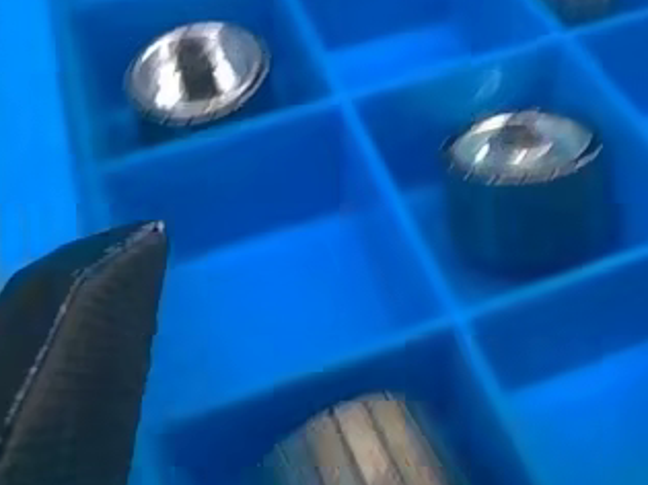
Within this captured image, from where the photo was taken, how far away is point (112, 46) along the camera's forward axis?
0.202 meters

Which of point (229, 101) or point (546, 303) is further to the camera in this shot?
point (229, 101)

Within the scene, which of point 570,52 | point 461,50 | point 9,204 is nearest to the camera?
point 9,204

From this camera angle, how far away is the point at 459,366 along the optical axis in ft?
0.465

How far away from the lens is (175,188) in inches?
6.88

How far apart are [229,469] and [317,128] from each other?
0.074 meters

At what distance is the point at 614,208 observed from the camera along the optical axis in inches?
6.93

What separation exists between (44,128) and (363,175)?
65 mm

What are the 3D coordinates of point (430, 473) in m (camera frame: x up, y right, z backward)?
(-0.037, 0.017, -0.135)

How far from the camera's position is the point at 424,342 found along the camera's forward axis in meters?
0.143

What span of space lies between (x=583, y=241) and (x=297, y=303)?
0.207ft

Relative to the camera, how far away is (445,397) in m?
0.150

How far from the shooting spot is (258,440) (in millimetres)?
146

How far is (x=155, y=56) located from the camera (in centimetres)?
19.9

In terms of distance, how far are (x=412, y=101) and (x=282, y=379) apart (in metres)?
0.074

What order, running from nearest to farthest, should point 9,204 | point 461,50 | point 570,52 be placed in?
point 9,204 → point 570,52 → point 461,50

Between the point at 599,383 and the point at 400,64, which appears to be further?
the point at 400,64

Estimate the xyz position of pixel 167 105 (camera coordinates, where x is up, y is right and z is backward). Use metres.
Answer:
(0.033, -0.037, -0.193)

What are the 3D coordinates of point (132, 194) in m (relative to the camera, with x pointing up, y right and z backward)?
(0.010, -0.040, -0.170)

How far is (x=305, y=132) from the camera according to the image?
7.06 inches

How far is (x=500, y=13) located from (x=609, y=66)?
0.031 metres

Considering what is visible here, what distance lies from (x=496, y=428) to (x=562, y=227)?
2.17 inches

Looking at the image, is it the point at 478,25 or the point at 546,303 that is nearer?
the point at 546,303
